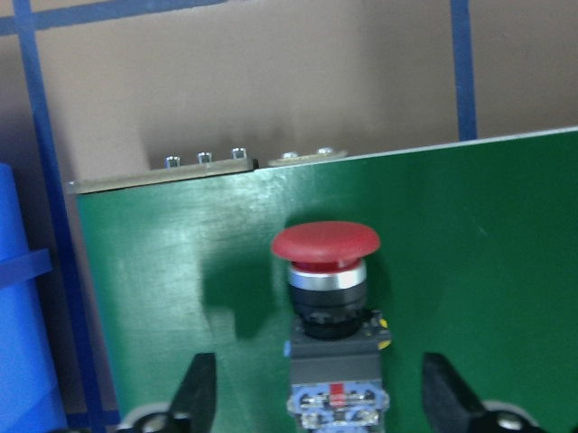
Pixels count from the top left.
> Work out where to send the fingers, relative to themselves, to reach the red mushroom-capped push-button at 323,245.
Left 0.0 cm, then up 4.7 cm, then forward 0.1 cm
